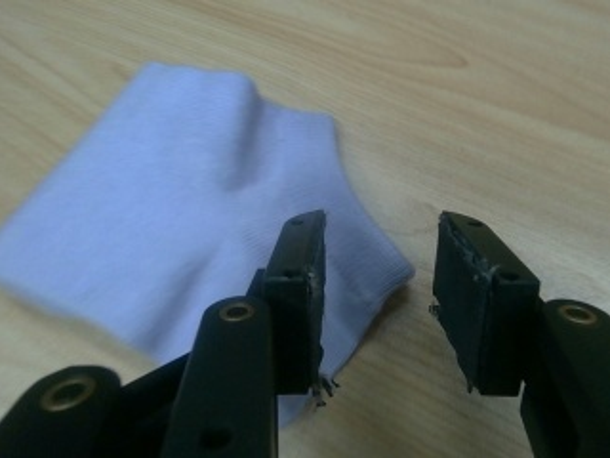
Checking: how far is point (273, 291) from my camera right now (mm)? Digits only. 73
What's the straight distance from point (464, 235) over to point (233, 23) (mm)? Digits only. 137
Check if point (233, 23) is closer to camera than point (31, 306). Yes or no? no
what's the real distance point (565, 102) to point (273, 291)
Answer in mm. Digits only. 129
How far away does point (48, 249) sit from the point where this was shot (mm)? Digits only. 125
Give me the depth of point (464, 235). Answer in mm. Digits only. 84
